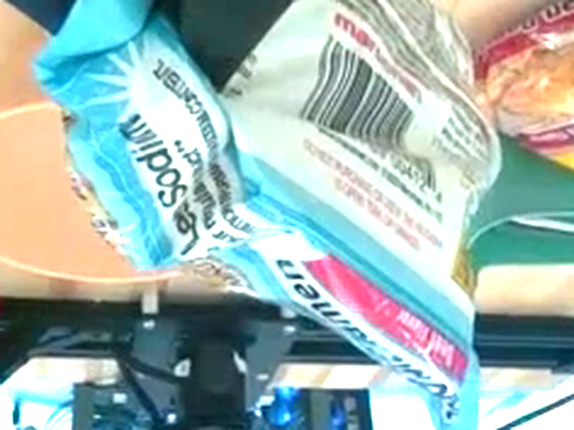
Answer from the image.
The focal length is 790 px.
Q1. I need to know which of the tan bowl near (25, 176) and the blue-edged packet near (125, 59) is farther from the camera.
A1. tan bowl

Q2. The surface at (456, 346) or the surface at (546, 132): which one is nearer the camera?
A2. surface at (456, 346)

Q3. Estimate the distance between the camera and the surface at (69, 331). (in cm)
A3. 59.6

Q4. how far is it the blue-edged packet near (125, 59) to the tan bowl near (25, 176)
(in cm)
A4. 31.9

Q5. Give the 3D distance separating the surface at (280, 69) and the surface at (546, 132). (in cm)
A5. 30.9

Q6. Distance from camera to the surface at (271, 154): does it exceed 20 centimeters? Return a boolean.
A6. False

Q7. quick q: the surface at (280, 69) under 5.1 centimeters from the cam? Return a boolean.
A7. False

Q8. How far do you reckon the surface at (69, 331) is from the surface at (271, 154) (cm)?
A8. 53.4

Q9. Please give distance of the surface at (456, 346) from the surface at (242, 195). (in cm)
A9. 5.4

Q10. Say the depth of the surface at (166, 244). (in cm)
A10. 9.7

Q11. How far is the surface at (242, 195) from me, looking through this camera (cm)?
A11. 9.5

